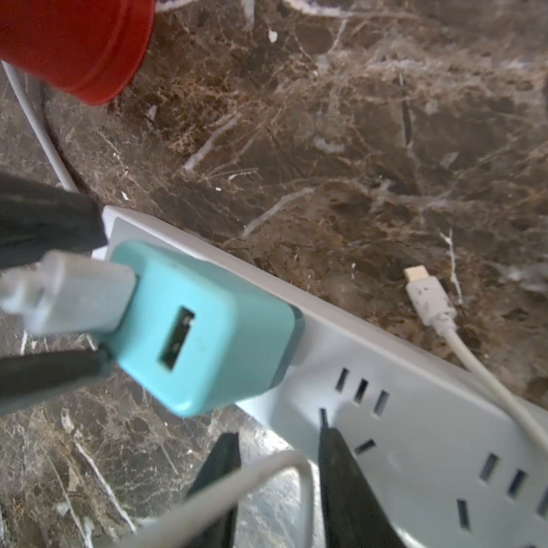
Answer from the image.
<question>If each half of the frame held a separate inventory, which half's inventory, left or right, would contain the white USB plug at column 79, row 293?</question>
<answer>Left.</answer>
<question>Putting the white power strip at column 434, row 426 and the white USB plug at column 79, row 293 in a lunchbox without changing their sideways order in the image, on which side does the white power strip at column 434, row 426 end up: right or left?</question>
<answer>Right.</answer>
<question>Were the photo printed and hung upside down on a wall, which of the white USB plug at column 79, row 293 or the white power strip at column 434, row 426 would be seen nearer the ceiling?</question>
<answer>The white power strip.</answer>
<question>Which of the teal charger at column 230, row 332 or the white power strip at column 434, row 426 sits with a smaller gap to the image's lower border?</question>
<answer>The white power strip.</answer>
